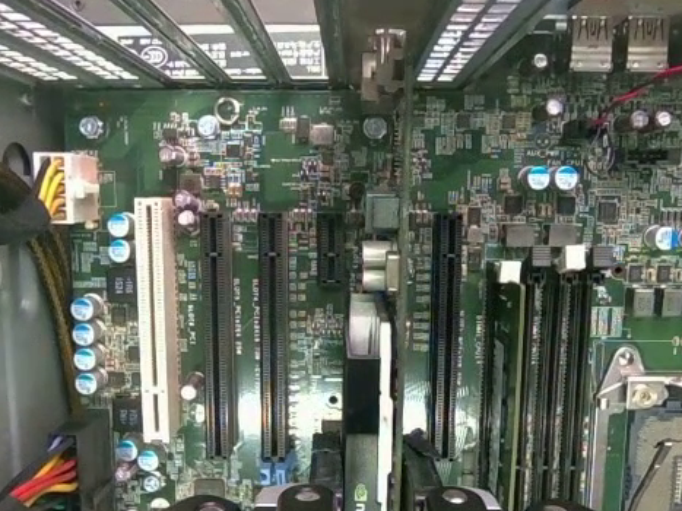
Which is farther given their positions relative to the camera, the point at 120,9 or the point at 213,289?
the point at 213,289

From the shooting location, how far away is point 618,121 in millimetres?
197

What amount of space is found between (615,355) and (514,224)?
0.062 meters

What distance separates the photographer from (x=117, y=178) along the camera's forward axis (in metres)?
0.206

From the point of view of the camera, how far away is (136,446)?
0.210 metres

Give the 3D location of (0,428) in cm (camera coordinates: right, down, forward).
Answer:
(-10.8, 5.5, 18.0)

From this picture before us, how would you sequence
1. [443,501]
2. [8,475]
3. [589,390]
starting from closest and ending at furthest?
[443,501]
[8,475]
[589,390]

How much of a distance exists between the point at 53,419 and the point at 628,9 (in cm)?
23.7

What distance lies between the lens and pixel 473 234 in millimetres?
205

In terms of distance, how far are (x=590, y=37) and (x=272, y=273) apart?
0.429ft

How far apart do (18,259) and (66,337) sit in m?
0.035

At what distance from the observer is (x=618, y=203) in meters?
0.203

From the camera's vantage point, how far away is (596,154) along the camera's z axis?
202mm

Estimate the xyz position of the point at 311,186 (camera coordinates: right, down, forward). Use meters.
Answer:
(-0.010, -0.025, 0.206)

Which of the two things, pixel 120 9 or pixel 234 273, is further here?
pixel 234 273

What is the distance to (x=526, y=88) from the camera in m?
0.200

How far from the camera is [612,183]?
0.203m
